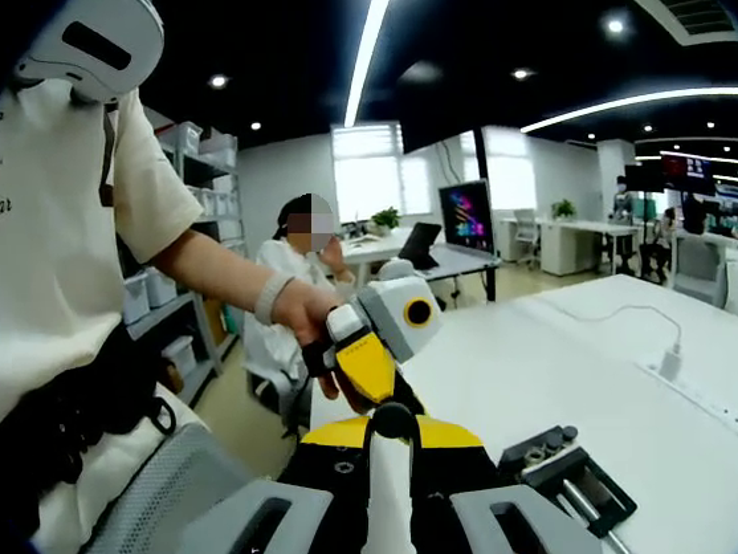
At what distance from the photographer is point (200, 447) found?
0.18 meters

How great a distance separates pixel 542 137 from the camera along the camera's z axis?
410.3cm

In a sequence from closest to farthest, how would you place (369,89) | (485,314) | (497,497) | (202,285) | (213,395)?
(497,497) → (202,285) → (485,314) → (213,395) → (369,89)

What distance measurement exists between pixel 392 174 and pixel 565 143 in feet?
11.99

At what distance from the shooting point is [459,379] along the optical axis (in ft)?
1.42

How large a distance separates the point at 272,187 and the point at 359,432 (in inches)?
173.20

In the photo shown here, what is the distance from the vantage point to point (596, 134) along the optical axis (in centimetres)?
368.0

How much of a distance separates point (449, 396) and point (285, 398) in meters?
0.56

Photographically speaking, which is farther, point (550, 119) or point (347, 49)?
point (550, 119)

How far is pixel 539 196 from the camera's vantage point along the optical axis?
4.27m

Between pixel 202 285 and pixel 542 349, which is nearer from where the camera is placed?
pixel 202 285

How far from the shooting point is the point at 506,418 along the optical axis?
1.051 ft

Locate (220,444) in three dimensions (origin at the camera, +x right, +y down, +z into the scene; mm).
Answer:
(-139, 151, 197)

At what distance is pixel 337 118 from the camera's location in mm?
3897

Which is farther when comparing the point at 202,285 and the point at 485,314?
the point at 485,314

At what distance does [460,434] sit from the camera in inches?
3.27

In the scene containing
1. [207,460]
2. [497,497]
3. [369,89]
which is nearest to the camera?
[497,497]

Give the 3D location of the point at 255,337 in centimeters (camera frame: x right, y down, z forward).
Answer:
(-39.7, 20.6, 90.3)

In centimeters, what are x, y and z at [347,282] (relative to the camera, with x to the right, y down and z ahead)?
(-9.2, 2.6, 122.4)

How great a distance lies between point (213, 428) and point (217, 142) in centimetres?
255.7

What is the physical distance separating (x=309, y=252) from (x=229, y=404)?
115.5cm

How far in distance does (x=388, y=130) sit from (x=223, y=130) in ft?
8.48

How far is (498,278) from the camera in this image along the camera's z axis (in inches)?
139.83
